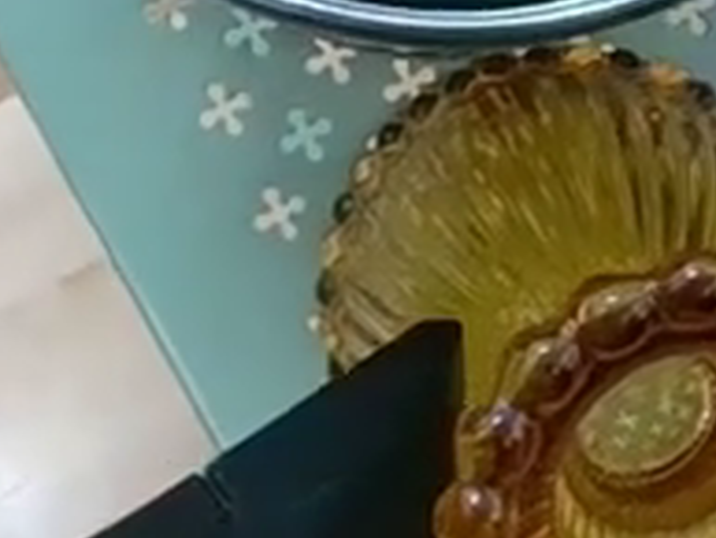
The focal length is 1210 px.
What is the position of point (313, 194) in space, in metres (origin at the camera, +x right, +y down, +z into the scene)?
(-0.005, -0.010, 0.170)

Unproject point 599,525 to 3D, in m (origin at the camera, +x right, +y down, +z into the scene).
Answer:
(0.020, 0.021, 0.099)

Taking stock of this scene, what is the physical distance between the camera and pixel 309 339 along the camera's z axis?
0.567 ft

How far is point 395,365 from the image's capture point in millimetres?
97

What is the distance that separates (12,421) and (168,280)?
6.89 inches

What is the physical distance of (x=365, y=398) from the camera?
9.0 cm

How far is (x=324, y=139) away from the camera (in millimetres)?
168

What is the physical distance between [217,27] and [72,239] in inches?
6.61

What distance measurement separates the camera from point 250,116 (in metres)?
0.167

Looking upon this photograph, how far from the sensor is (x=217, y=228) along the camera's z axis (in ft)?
0.559

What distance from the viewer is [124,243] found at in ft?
0.558

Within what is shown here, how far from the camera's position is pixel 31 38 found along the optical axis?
16.5 cm

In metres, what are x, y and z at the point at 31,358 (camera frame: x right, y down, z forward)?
(-0.080, 0.022, 0.329)

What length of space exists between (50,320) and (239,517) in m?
0.262

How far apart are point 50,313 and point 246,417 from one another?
0.538ft

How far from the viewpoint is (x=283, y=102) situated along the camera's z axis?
16.7cm
